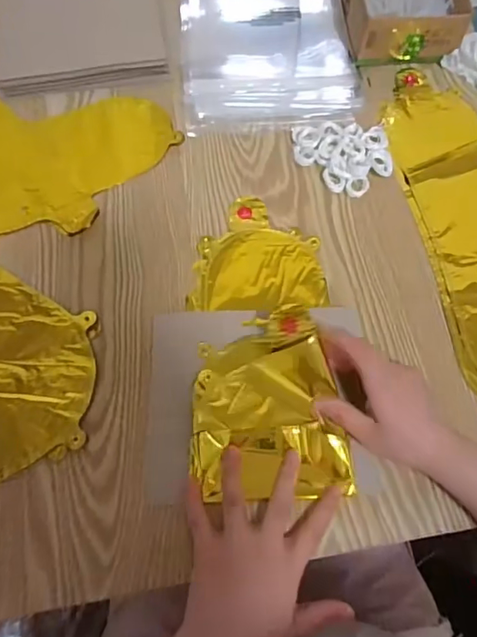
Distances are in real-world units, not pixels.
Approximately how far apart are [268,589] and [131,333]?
0.777ft

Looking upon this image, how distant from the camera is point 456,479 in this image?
16.56 inches

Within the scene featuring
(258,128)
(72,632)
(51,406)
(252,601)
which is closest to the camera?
(252,601)

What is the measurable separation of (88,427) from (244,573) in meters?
0.173

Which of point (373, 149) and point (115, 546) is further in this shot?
point (373, 149)

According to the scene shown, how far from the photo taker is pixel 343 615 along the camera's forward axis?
16.61 inches

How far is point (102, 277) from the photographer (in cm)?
51.1

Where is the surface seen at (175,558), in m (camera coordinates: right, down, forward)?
(-0.048, 0.182, 0.431)

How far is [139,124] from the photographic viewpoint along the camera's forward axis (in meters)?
0.556

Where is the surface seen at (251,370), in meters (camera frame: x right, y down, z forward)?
(0.013, 0.042, 0.468)

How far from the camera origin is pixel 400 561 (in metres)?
0.563

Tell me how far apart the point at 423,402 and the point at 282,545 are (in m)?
0.158

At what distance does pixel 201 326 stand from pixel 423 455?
0.221 meters

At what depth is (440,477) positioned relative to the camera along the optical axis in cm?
42.6

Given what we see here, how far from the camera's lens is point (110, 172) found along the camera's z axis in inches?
21.43

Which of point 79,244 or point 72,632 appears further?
point 72,632

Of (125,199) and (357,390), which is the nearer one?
(357,390)

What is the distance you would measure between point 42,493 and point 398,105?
21.38 inches

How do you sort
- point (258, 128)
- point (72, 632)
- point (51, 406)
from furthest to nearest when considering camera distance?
point (72, 632), point (258, 128), point (51, 406)

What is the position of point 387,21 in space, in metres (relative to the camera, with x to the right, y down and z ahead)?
(0.170, -0.340, 0.539)

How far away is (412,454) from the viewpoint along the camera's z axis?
424mm

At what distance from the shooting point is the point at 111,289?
0.507 metres

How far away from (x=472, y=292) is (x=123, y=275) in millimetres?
347
